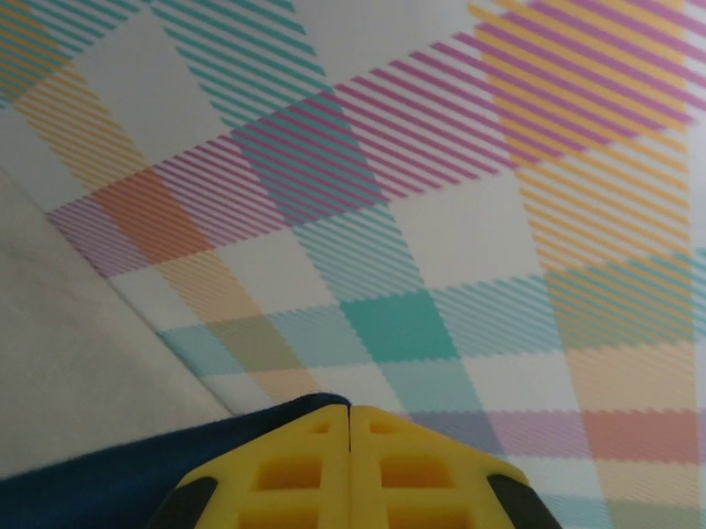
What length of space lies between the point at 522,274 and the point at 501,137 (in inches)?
4.33

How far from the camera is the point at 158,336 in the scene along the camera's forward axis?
0.517 m

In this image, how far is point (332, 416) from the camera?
8.3 cm

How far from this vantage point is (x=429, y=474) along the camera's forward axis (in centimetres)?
7.2

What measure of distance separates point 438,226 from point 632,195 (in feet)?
0.392

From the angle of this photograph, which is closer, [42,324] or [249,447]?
[249,447]

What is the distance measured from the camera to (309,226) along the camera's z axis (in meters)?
0.345

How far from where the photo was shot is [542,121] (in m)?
0.244

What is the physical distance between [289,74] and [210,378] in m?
0.423

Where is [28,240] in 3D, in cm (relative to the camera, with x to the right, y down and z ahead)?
(-30.6, -2.4, 41.2)

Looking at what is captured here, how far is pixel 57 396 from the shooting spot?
0.412 meters

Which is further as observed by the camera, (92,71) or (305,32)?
(92,71)

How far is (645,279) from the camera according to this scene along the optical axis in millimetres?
292

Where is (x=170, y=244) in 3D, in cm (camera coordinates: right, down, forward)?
(-16.7, -2.1, 40.8)

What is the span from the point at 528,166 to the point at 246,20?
0.624 feet

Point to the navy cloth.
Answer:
[111, 485]

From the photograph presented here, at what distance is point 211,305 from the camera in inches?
17.91
